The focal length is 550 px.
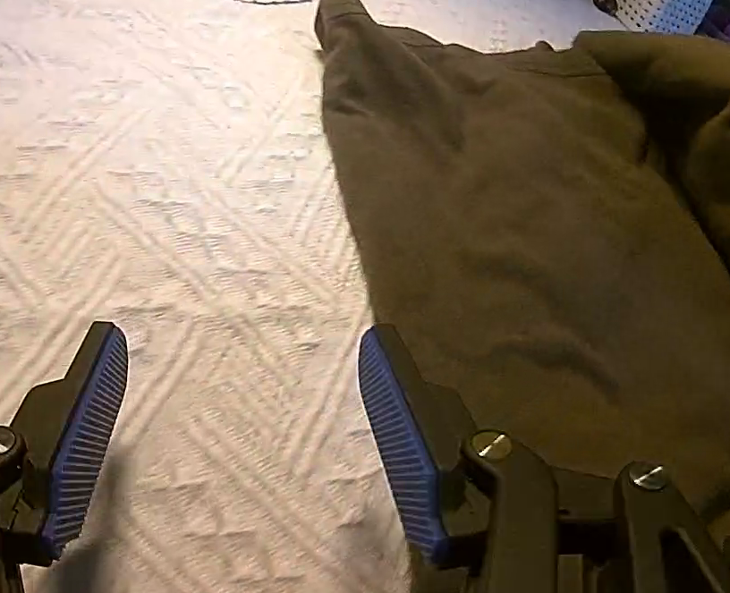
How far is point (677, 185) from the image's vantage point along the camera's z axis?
27.4 centimetres

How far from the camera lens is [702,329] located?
0.724 ft

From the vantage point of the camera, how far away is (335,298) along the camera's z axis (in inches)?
7.00

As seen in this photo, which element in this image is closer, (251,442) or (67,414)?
(67,414)

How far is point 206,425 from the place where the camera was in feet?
0.45

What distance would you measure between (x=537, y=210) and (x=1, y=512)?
211 millimetres

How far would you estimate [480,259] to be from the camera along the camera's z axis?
202 millimetres

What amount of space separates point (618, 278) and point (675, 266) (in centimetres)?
4.6

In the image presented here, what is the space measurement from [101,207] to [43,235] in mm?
22

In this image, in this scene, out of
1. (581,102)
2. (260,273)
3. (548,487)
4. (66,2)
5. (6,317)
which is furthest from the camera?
(581,102)

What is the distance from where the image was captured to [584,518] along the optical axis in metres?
0.08

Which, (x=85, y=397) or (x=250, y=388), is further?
(x=250, y=388)

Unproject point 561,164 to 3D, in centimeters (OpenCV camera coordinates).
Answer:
(9.2, -5.6, 23.6)

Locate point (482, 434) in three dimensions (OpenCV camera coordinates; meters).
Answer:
(0.020, 0.023, 0.089)

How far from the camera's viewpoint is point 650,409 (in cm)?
19.0

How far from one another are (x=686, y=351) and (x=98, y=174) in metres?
0.24

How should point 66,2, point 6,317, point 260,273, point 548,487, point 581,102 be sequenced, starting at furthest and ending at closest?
point 581,102, point 66,2, point 260,273, point 6,317, point 548,487

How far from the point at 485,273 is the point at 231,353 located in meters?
0.10

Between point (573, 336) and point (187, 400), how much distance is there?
0.14 m

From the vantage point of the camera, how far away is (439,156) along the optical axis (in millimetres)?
231

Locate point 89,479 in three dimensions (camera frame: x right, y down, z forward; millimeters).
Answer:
(-45, 34, 83)

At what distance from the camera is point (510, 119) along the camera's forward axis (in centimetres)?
24.3

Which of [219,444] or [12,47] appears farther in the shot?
[12,47]
